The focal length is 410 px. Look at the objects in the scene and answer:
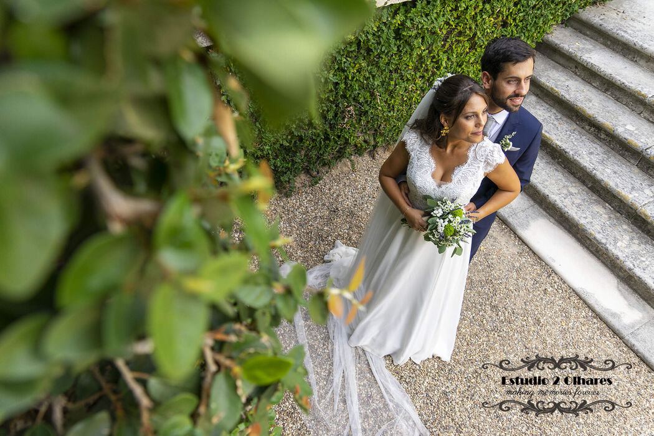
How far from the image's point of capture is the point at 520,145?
2424 mm

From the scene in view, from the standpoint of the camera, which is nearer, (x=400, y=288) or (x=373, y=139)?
(x=400, y=288)

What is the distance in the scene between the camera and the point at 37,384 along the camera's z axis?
0.36 metres

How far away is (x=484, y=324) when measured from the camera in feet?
9.96

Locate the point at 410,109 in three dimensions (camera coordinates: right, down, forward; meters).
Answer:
(0.79, -1.02, 3.87)

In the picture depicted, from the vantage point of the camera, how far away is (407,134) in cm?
229

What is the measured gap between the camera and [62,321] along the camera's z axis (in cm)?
32

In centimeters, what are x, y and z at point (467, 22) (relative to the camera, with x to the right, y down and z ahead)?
(122, -171, 358)

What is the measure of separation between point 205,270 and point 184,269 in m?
0.02

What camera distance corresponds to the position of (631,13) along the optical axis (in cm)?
445

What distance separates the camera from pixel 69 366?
0.47m

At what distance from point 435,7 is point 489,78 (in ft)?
3.68

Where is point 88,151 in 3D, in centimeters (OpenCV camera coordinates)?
(-19, -5, 32)

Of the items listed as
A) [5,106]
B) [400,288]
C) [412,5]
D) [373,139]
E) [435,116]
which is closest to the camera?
[5,106]

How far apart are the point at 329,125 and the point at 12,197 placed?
335 cm

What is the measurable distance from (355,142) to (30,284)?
143 inches

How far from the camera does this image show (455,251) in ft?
6.92

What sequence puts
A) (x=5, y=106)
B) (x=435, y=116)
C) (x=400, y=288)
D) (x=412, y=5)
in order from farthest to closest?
(x=412, y=5) → (x=400, y=288) → (x=435, y=116) → (x=5, y=106)

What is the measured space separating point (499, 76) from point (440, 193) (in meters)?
0.85

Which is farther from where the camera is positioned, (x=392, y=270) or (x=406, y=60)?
(x=406, y=60)

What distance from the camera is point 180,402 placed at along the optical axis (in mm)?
486

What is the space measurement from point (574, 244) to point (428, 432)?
84.7 inches

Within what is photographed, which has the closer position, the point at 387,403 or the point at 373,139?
the point at 387,403
